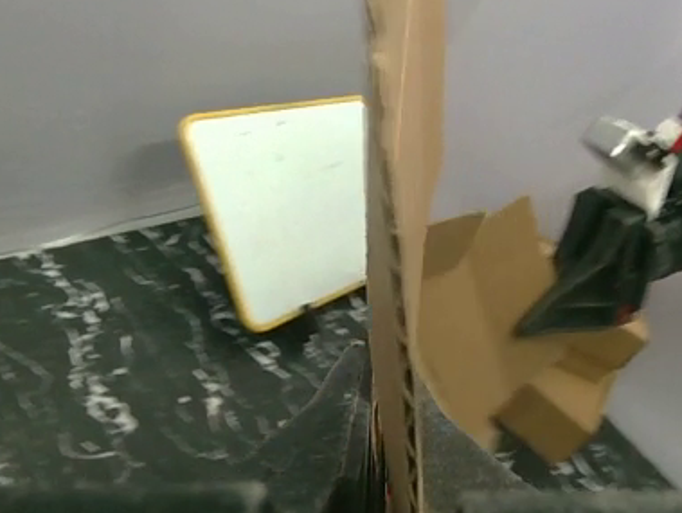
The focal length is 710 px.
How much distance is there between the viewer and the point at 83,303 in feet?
2.100

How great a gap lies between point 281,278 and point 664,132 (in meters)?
0.375

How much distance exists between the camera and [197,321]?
0.682 metres

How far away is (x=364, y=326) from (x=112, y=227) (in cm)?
28.2

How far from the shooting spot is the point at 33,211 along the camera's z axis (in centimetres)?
65.9

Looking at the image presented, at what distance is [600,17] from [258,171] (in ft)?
1.497

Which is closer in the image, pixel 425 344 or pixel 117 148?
pixel 425 344

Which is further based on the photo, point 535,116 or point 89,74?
point 535,116

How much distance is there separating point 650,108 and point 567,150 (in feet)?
0.378

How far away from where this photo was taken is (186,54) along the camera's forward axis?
0.666 meters

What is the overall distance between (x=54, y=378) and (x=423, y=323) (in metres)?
0.301

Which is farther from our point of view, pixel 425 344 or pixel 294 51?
pixel 294 51

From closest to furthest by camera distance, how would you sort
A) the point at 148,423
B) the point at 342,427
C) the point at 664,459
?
the point at 342,427 → the point at 148,423 → the point at 664,459

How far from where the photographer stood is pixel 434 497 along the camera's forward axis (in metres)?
0.073

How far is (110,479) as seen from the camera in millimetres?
530

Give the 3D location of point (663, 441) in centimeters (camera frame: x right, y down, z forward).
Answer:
(40.8, 23.5, 85.8)

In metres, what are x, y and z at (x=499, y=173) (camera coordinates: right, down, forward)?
(0.219, -0.114, 0.966)

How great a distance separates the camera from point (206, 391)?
2.056 ft

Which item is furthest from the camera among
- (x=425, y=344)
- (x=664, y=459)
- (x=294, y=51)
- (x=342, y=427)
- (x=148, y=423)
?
(x=664, y=459)

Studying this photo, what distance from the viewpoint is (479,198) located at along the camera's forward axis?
998 mm

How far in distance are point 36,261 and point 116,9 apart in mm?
233

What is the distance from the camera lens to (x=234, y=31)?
68.8 cm

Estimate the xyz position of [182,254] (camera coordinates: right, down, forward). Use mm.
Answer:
(-162, -1, 740)
